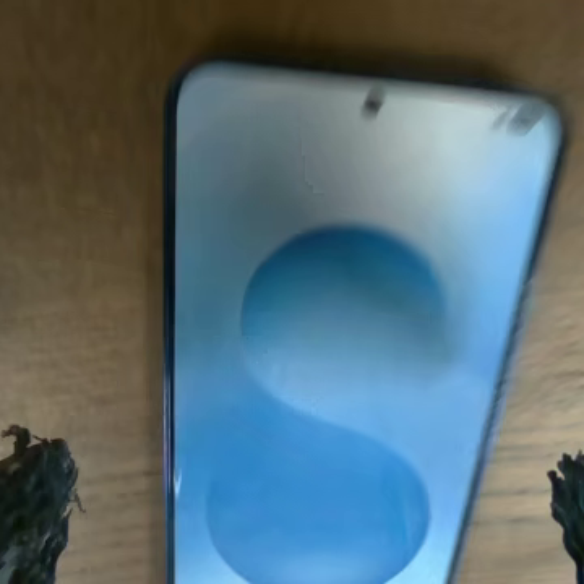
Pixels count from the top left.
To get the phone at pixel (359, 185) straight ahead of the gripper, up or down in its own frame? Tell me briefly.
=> It's up in the gripper's frame.
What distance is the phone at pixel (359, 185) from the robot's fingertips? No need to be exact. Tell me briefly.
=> roughly 0.06 metres
